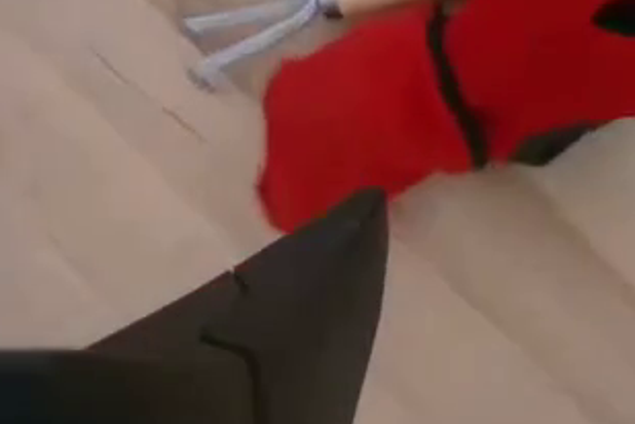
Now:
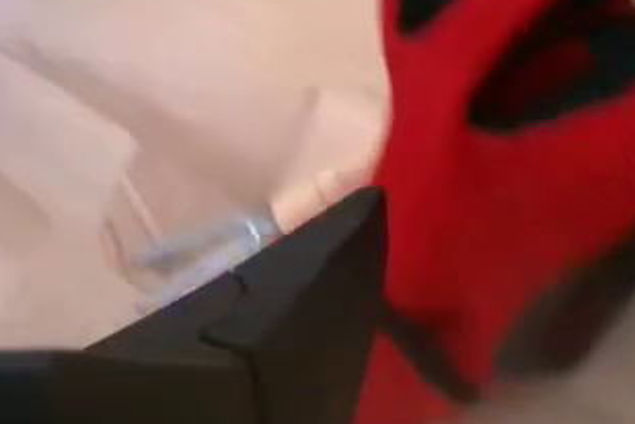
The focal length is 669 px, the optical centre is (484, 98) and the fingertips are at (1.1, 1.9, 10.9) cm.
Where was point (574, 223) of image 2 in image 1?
[627, 99]
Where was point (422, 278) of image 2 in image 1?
[504, 93]
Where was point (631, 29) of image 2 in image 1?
out of view
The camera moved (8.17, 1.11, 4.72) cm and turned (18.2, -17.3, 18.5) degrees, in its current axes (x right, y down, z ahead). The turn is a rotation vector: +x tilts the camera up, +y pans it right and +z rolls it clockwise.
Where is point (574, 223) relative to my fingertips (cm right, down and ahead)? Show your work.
Same point in image 1: (627, 99)
Lens distortion: small
Without the rotation = (627, 99) rotated by (-18.2, 17.3, -18.5) degrees = (899, 239)
Parallax in x = 899 - 574 = 325 px
Pixels from centre = 899 - 484 = 415 px
Depth = (focal length * move right - pixels from centre * move ahead) / parallax = (669 * 8.17 - 415 * 4.72) / 325 = (5465.73 - 1958.8) / 325 = 3506.93 / 325 = 10.8 cm
Right of the camera = (x - centre x) * depth / focal length = (574 - 484) * 10.8 / 669 = 1.5 cm
Down from the camera = (y - centre y) * depth / focal length = (223 - 98) * 10.8 / 669 = 2.0 cm
Offset = (right, down, depth) - fingertips = (1.5, 2.0, 10.8) - (1.1, 1.9, 10.9) = (0.4, 0.1, -0.1) cm
If I closed now, would that point be between the fingertips? yes
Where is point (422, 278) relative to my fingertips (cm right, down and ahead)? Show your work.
Same point in image 1: (504, 93)
Lens distortion: small
Without the rotation = (504, 93) rotated by (-18.2, 17.3, -18.5) degrees = (753, 274)
Parallax in x = 753 - 422 = 331 px
Pixels from centre = 753 - 484 = 269 px
Depth = (focal length * move right - pixels from centre * move ahead) / parallax = (669 * 8.17 - 269 * 4.72) / 331 = (5465.73 - 1269.68) / 331 = 4196.05 / 331 = 12.7 cm
Right of the camera = (x - centre x) * depth / focal length = (422 - 484) * 12.7 / 669 = -1.2 cm
Down from the camera = (y - centre y) * depth / focal length = (278 - 98) * 12.7 / 669 = 3.4 cm
Offset = (right, down, depth) - fingertips = (-1.2, 3.4, 12.7) - (1.1, 1.9, 10.9) = (-2.3, 1.5, 1.8) cm
If I closed now, would that point be between the fingertips? no
